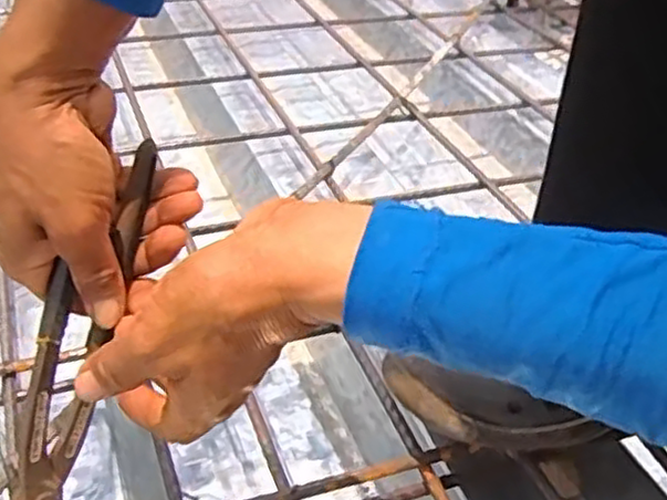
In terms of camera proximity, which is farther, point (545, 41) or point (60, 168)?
point (545, 41)

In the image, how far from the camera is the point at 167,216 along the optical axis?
1.264 ft

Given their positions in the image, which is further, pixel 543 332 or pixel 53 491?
pixel 53 491

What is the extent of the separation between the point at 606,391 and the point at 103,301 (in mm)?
239

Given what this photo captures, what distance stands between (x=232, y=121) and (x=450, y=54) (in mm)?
307

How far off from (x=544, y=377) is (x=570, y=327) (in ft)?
0.073

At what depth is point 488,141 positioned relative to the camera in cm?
91.0

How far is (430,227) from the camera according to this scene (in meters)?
0.280

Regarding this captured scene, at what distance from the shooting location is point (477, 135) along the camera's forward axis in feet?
3.030

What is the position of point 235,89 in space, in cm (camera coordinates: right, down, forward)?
(-12.0, -19.6, 90.6)

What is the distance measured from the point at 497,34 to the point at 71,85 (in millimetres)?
923

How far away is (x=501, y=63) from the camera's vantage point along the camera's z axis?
100.6cm

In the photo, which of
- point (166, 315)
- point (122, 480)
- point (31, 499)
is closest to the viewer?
point (166, 315)

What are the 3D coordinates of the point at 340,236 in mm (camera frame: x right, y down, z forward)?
(2, -5, 287)

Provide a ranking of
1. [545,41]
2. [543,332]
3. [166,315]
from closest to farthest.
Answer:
[543,332], [166,315], [545,41]

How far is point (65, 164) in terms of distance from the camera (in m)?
0.334

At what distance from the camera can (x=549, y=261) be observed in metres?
0.270

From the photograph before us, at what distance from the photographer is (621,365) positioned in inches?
10.09

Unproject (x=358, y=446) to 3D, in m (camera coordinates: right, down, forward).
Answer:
(0.019, 0.148, 0.566)

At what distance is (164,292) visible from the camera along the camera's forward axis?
292 mm

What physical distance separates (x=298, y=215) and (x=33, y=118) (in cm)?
13.1

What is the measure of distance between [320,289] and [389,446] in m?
0.292

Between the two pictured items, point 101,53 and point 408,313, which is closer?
point 408,313
